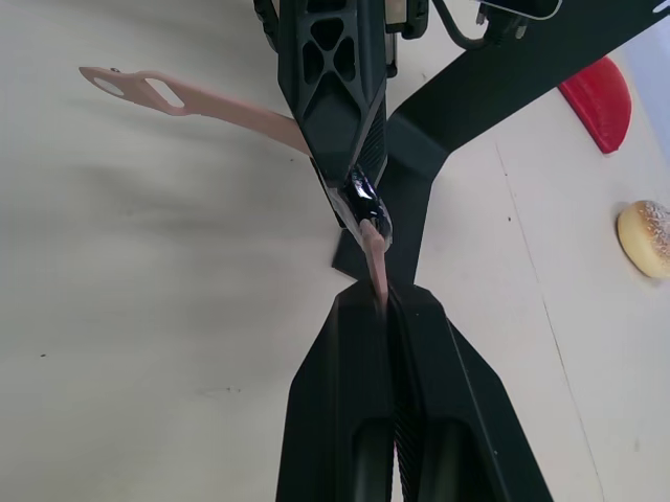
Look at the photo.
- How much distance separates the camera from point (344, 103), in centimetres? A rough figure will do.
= 10
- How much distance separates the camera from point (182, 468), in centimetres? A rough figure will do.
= 14
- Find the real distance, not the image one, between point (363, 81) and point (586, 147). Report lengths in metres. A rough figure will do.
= 0.44
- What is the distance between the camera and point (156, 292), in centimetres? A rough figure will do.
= 16
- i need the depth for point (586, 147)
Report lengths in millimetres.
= 441
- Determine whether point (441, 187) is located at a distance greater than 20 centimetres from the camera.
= Yes
